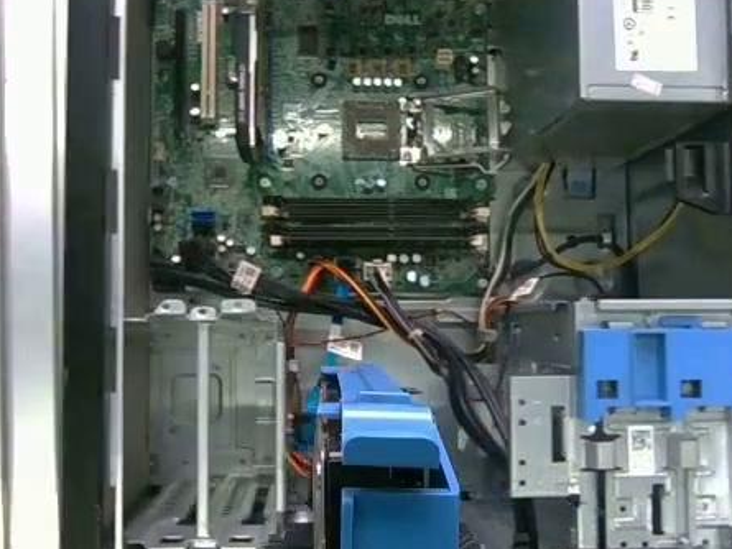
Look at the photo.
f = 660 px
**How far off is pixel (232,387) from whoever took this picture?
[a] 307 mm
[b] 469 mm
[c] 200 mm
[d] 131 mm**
[b]

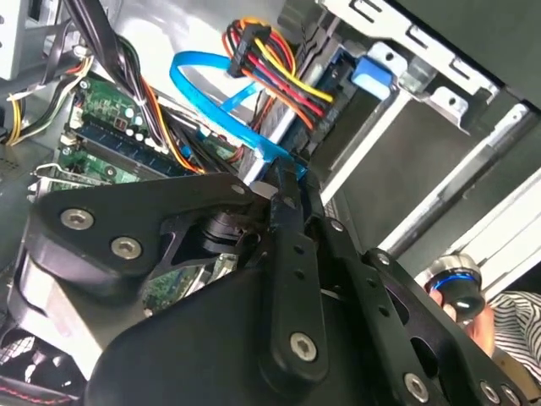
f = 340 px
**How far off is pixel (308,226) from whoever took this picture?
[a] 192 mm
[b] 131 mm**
[b]

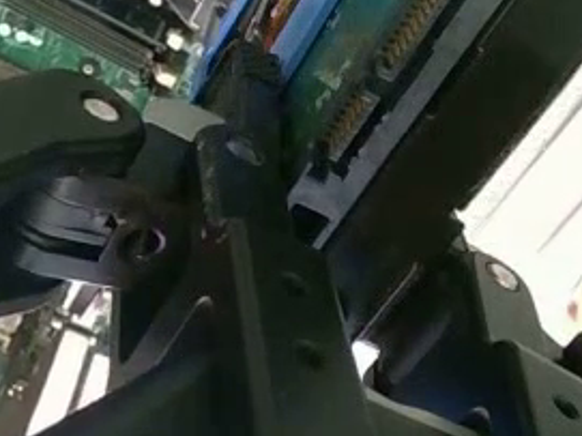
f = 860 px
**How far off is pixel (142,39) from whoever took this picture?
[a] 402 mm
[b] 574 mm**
[a]

